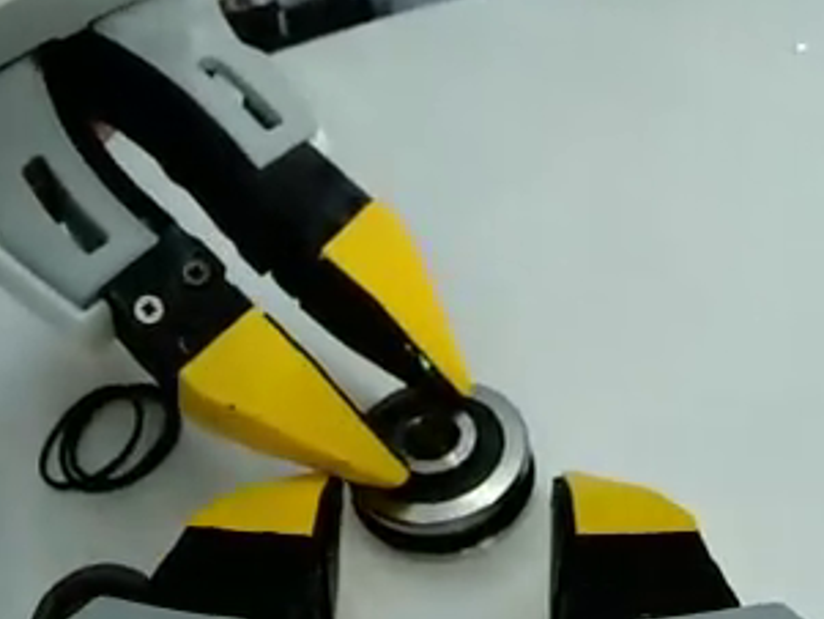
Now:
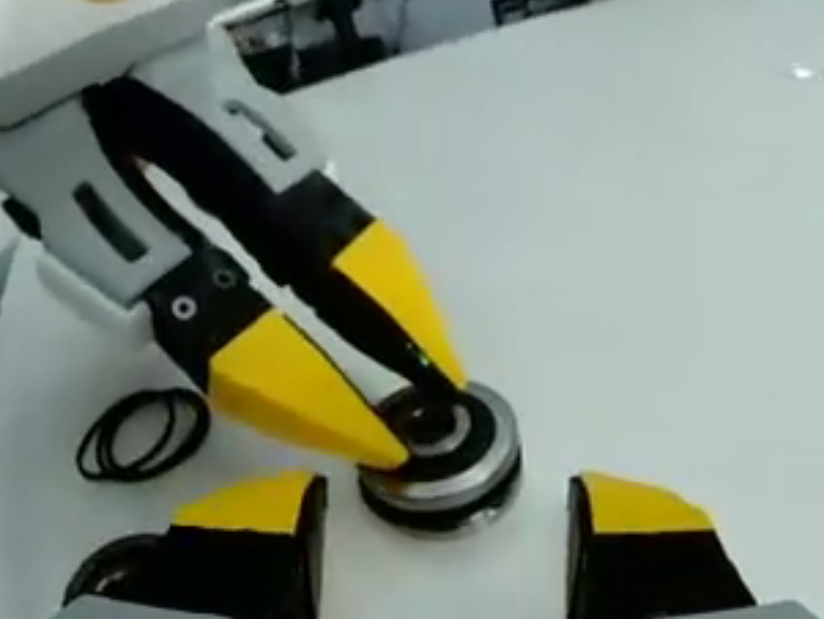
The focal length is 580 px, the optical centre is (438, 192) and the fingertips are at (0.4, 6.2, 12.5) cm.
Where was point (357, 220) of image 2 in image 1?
[351, 200]
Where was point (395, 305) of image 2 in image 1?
[393, 300]
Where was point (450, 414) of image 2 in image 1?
[453, 424]
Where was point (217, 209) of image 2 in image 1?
[191, 186]
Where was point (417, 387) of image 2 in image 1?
[415, 390]
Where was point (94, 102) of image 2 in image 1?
[51, 61]
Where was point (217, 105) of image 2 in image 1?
[193, 64]
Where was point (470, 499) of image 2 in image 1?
[476, 523]
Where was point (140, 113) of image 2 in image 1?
[105, 74]
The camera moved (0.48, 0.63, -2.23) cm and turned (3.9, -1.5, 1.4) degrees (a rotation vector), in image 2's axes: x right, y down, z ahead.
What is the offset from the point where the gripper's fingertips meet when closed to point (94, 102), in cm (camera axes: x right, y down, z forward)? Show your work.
Match in image 1: (51, 61)
Lens distortion: too large to triangulate
Depth ~ 13.3 cm
Right of the camera ~ -9.1 cm
Down from the camera ~ -2.4 cm
Offset = (right, down, depth) - fingertips = (-9.1, -2.4, 13.3) - (0.4, 6.2, 12.5) = (-9.5, -8.6, 0.8) cm
Between the fingers? no
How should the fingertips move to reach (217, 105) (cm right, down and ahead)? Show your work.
Match in image 1: (193, 64)
Lens distortion: too large to triangulate
Depth ~ 15.1 cm
Right of the camera ~ -6.1 cm
Down from the camera ~ -2.4 cm
Offset = (right, down, depth) - fingertips = (-6.1, -2.4, 15.1) - (0.4, 6.2, 12.5) = (-6.5, -8.6, 2.6) cm
Between the fingers? no
